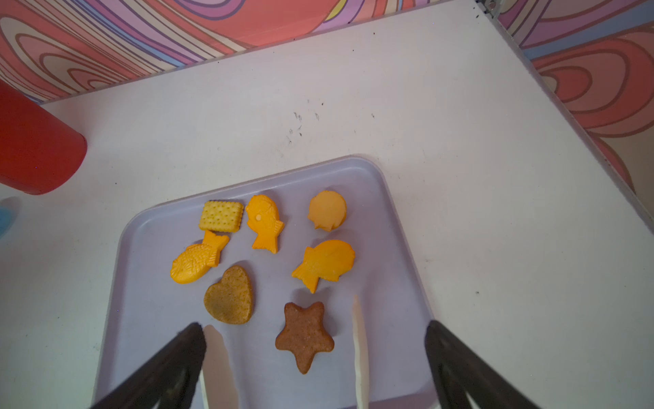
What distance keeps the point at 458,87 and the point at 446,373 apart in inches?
13.34

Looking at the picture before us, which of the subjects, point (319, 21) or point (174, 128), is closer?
point (174, 128)

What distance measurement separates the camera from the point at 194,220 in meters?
0.281

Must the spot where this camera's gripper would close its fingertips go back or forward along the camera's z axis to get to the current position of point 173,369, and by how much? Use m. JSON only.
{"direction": "back", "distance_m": 0.019}

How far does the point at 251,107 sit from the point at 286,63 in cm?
9.5

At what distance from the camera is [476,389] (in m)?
0.066

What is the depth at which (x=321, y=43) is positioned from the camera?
14.91 inches

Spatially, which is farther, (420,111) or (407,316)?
(420,111)

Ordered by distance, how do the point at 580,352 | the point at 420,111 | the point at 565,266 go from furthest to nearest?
the point at 420,111 > the point at 565,266 > the point at 580,352

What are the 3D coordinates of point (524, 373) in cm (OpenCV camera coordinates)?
(16.9, 12.9, 18.6)

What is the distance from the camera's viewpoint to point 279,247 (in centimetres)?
25.4

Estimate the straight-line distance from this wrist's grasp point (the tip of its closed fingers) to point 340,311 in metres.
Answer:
0.135

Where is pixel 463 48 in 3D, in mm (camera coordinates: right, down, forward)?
(215, -213, 337)

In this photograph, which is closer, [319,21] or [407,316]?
[407,316]

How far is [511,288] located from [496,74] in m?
0.265

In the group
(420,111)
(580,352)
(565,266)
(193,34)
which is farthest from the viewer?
(193,34)

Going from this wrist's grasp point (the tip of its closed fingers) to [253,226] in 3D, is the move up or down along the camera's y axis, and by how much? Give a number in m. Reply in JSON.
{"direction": "up", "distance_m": 0.027}

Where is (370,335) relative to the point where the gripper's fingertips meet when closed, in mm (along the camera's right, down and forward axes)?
(47, 62, 114)

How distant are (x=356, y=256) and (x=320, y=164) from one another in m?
0.108

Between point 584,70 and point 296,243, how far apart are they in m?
0.428

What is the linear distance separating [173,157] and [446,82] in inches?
15.50

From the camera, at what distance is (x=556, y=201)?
0.774 ft

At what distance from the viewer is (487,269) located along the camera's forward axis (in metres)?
0.219

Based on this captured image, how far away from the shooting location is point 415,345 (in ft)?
0.662

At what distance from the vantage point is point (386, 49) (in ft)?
1.170

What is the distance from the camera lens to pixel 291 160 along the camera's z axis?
0.298m

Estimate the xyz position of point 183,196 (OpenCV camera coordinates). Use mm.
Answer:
(-174, -9, 297)
